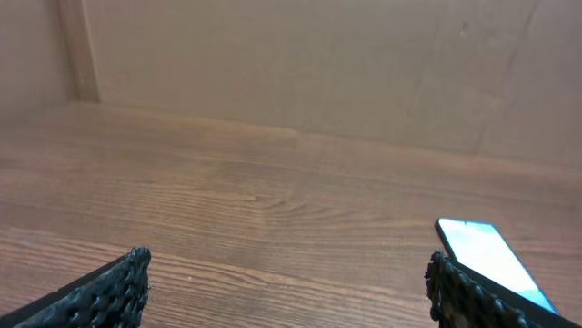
Seen from the camera, point (298, 29) lies at a depth of 21.2 inches.
Comparing how far point (151, 266) and point (31, 57) are from the camera, the nearer is point (151, 266).
Looking through the camera, point (116, 89) is about 25.4 inches away.
From the lens, point (40, 38) is about 23.1 inches away.
